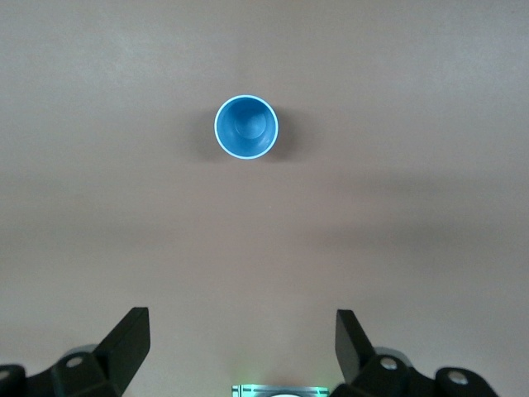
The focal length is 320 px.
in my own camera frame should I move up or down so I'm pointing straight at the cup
up
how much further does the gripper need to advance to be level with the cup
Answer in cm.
34.7 centimetres
